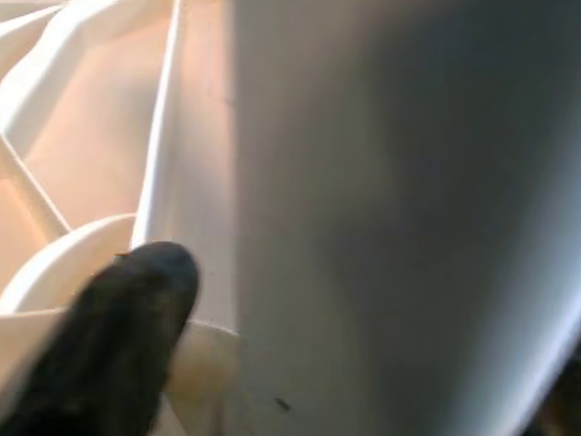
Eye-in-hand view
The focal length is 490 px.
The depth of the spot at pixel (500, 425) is 61 millimetres.
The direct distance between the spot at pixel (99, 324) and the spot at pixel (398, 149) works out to 45 millimetres.
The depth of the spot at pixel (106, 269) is 80 millimetres.
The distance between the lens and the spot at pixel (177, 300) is 80 millimetres.
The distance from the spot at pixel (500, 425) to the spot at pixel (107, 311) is 53 millimetres.
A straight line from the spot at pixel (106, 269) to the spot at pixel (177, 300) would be 13 millimetres long.
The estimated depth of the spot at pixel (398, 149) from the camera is 58 millimetres.
